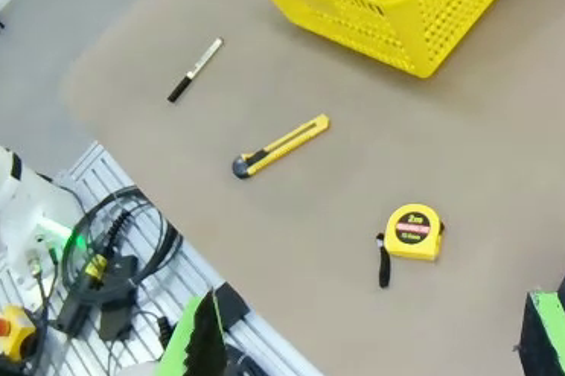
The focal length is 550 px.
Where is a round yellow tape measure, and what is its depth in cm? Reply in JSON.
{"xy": [414, 227], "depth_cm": 58.3}
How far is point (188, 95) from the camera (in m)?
0.859
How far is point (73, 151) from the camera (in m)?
2.289
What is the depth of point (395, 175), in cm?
65.4
